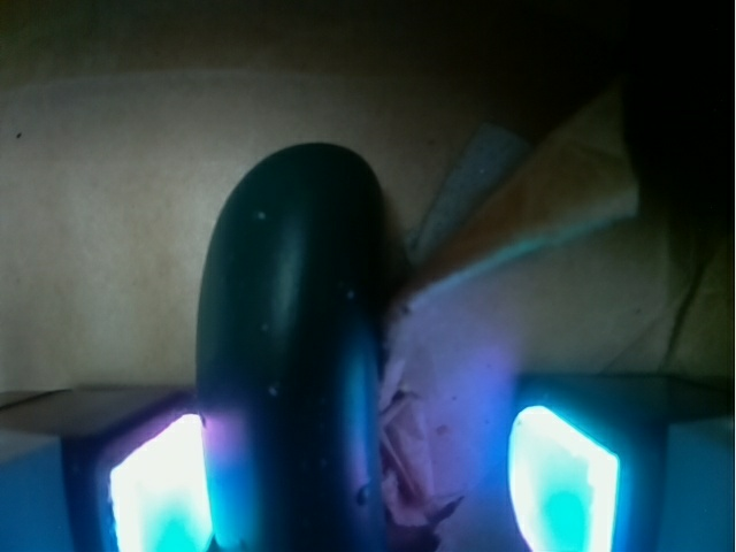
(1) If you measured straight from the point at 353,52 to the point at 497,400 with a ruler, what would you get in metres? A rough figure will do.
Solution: ~0.07 m
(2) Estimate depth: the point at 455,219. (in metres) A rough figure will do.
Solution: ~0.07 m
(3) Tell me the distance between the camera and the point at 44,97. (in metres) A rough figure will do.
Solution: ~0.06 m
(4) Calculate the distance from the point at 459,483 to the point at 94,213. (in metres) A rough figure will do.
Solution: ~0.08 m
